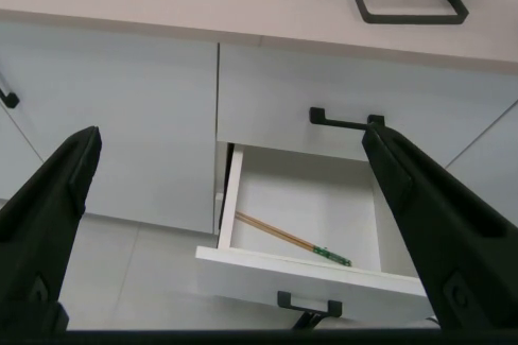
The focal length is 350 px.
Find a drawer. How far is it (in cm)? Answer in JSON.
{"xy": [438, 104], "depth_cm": 44.3}
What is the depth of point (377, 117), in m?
0.47
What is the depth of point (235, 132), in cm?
54.9
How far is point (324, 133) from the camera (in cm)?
52.2
